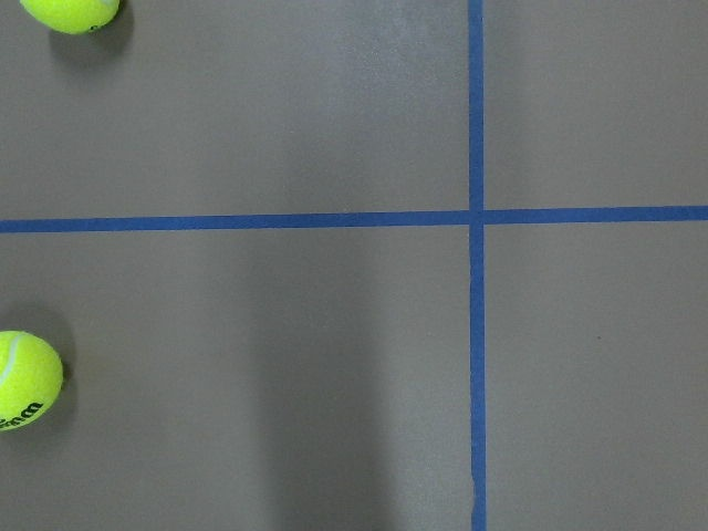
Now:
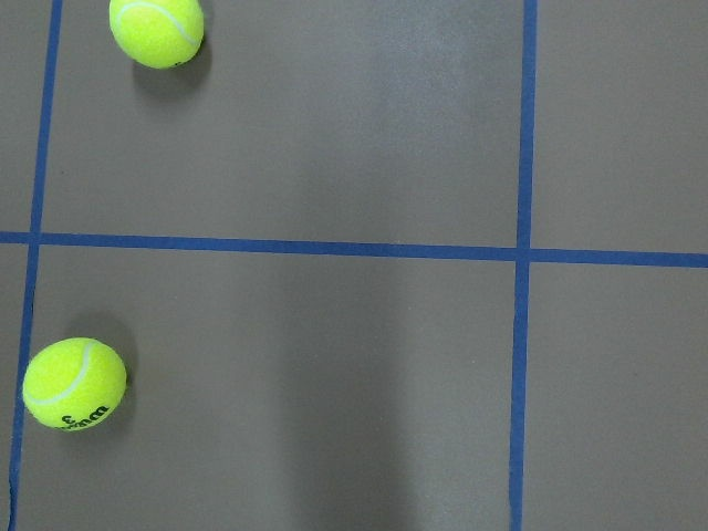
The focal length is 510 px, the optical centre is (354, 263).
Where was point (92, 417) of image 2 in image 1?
[24, 415]
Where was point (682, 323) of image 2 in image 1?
[645, 281]
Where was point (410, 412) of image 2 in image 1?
[367, 389]
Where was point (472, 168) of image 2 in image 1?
[420, 127]
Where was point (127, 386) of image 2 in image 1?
[65, 380]
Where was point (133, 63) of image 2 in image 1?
[47, 32]
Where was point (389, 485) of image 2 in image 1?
[349, 466]
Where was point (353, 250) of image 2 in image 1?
[297, 222]
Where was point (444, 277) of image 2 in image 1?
[395, 245]
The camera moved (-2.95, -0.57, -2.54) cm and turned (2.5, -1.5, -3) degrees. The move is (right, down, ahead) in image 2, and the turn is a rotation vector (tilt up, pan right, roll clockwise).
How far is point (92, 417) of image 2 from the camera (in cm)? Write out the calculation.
Match in image 1: (24, 415)
Lens distortion: small
Without the rotation = (24, 415) rotated by (-2.5, 1.5, 3) degrees = (30, 420)
Disparity in x = 30 - 92 = -62 px
Pixels from centre = 30 - 354 = -324 px
Depth = (focal length * move right - pixels from centre * move ahead) / disparity = (510 * (-2.95) - (-324) * (-2.54)) / (-62) = (-1504.5 - 822.96) / (-62) = -2327.46 / (-62) = 37.5 cm
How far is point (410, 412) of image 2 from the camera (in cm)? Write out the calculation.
Match in image 1: (367, 389)
Lens distortion: small
Without the rotation = (367, 389) rotated by (-2.5, 1.5, 3) degrees = (373, 414)
Disparity in x = 373 - 410 = -37 px
Pixels from centre = 373 - 354 = 19 px
Depth = (focal length * move right - pixels from centre * move ahead) / disparity = (510 * (-2.95) - 19 * (-2.54)) / (-37) = (-1504.5 - (-48.26)) / (-37) = -1456.24 / (-37) = 39.4 cm
